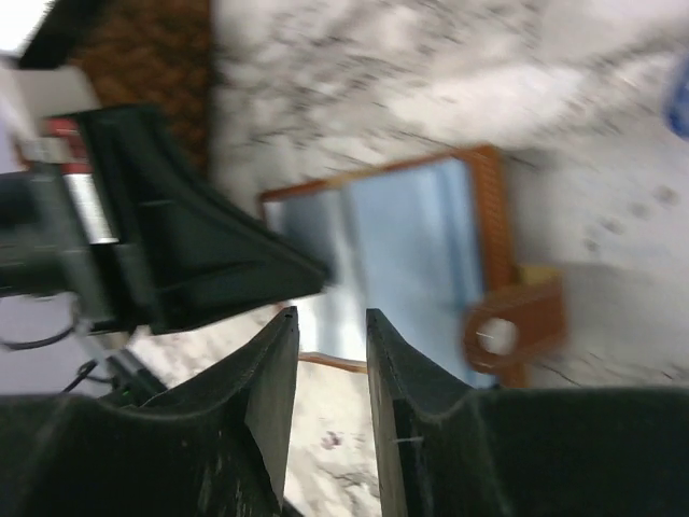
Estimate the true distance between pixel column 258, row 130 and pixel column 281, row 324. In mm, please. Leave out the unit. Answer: 158
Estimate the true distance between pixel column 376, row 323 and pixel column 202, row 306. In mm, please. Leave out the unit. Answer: 108
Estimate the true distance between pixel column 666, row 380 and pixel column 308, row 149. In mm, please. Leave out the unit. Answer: 179
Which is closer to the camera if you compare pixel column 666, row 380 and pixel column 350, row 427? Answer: pixel column 666, row 380
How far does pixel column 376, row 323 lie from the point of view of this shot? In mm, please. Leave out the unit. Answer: 123
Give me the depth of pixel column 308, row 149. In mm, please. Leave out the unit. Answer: 221
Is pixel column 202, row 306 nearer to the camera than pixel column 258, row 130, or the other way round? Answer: pixel column 202, row 306
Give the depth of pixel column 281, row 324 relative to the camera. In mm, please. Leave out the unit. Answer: 124
